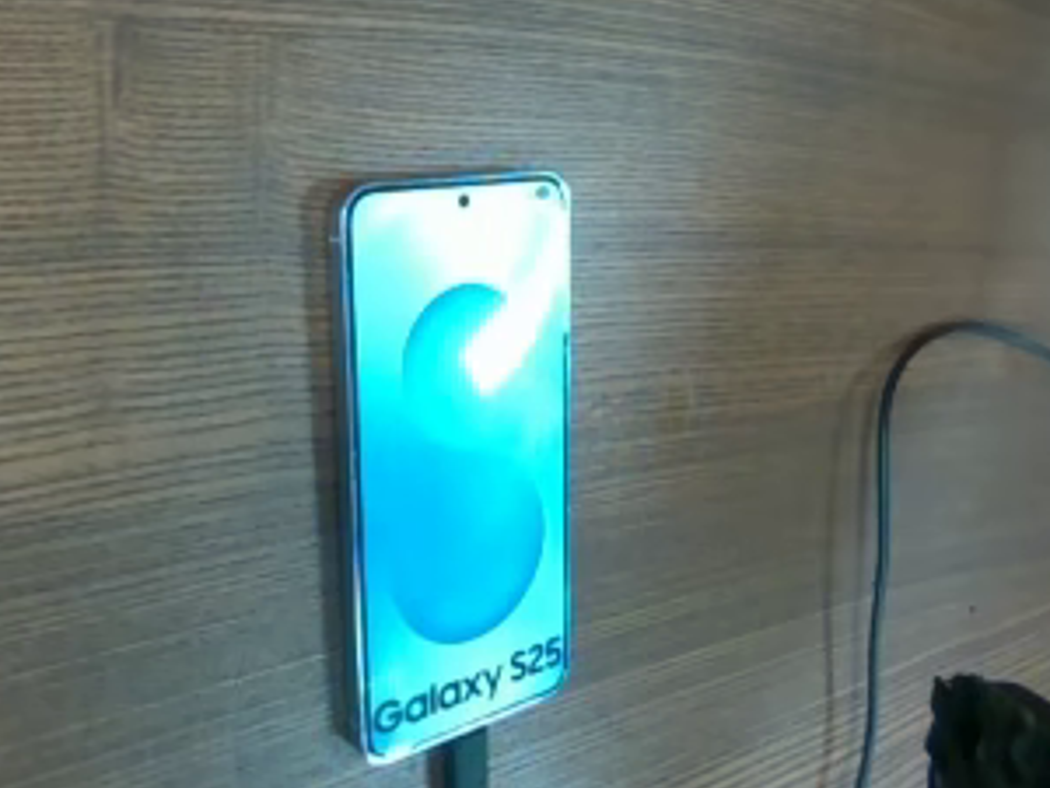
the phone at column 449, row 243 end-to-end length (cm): 14.4
